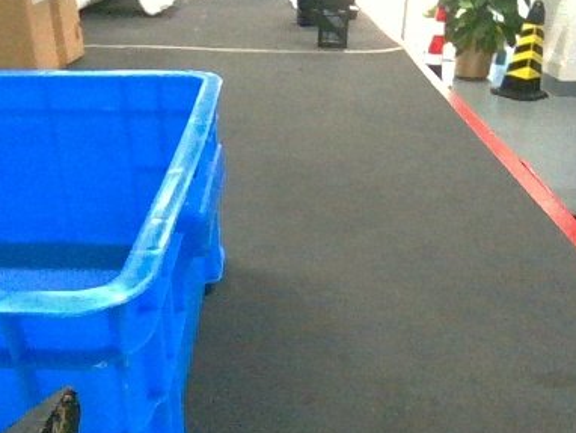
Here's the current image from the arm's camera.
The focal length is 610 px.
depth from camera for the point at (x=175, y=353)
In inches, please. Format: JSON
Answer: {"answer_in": 12.1}
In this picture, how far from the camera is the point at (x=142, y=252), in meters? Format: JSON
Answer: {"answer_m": 0.244}
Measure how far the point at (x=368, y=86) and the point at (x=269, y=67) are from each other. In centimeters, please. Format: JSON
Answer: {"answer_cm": 24.4}
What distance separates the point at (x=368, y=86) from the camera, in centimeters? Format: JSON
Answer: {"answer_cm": 119.1}
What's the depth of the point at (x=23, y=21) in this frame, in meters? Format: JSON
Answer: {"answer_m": 1.096}
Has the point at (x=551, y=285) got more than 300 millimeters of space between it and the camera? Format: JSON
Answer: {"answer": true}
